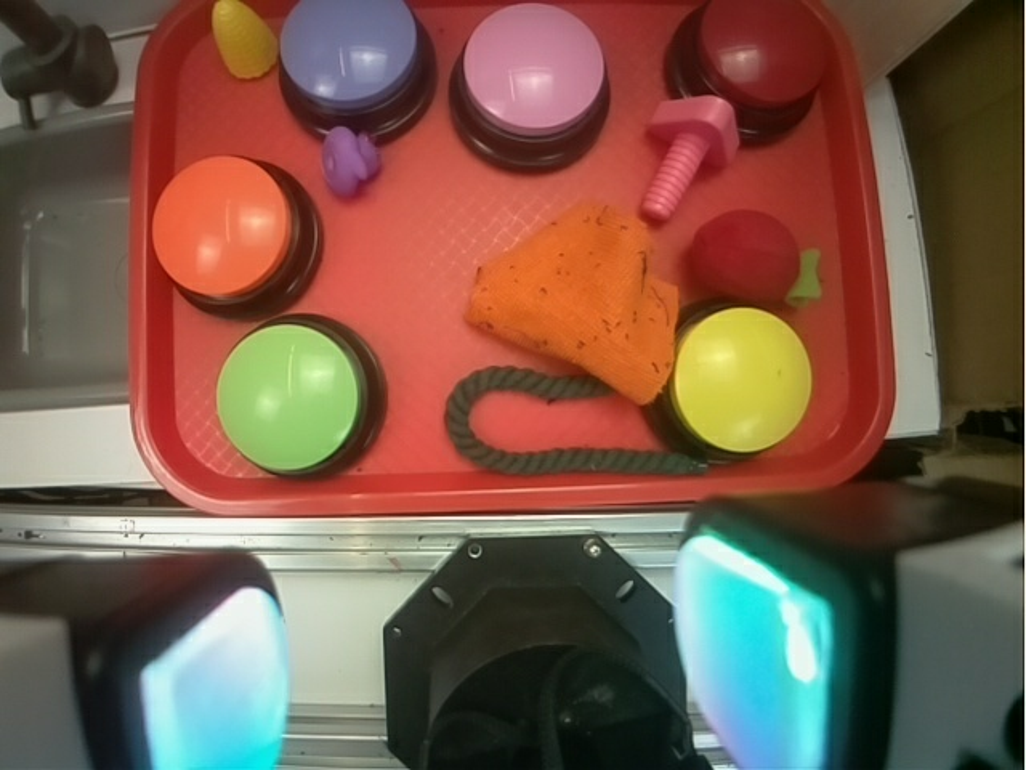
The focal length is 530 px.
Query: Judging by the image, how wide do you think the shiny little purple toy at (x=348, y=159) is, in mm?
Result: 29 millimetres.
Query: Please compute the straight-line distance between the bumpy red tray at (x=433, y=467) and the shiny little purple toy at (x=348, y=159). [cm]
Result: 17.0 centimetres.
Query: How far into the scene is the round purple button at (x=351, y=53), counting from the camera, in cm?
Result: 25.8 centimetres.
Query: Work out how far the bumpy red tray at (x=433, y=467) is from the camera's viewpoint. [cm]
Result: 28.9 centimetres.
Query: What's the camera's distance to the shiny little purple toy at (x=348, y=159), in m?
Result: 0.273 metres.
